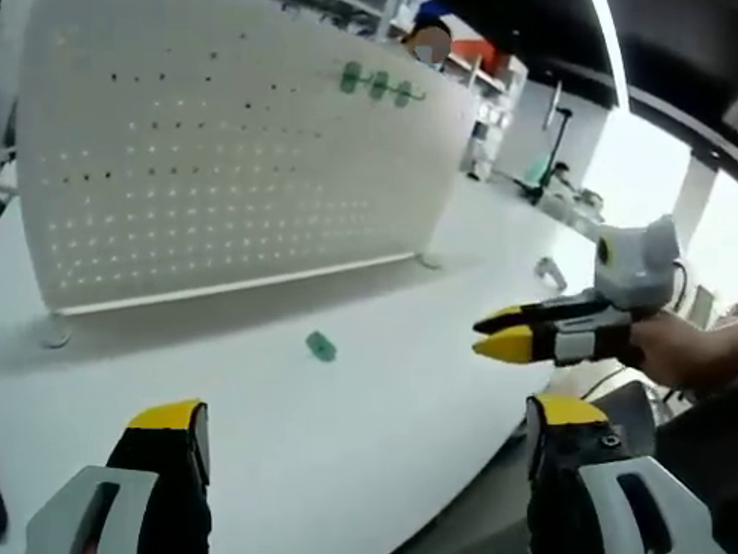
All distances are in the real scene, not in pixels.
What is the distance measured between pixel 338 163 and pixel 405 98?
14.9cm

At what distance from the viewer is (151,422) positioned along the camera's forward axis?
0.072 metres

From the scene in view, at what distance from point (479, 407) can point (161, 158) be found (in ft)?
1.592

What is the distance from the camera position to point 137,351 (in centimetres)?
29.1

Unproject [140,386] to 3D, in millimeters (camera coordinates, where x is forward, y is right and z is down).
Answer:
(261, -239, 121)

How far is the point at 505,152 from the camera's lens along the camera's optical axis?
470.1 centimetres

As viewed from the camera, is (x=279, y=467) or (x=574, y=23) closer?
(x=279, y=467)

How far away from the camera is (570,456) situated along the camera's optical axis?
0.068 meters

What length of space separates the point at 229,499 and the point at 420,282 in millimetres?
500

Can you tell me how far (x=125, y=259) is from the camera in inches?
11.92

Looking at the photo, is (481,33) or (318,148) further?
(481,33)

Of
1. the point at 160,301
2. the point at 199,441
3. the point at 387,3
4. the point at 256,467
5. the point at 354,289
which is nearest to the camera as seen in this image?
the point at 199,441

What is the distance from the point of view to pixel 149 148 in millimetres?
256

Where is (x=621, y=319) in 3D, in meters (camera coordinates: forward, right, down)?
(0.190, 0.195, 0.037)

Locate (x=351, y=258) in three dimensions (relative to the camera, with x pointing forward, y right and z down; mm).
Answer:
(572, -31, -34)

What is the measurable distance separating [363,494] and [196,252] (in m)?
0.341

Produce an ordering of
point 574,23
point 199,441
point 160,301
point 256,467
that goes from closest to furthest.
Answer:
point 199,441, point 256,467, point 160,301, point 574,23

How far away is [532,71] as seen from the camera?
13.306ft

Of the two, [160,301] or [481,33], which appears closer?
[160,301]

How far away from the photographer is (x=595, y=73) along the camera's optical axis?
3.090 meters

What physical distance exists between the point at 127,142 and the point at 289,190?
0.733 feet

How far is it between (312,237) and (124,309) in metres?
0.300

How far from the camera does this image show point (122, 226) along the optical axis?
0.280m
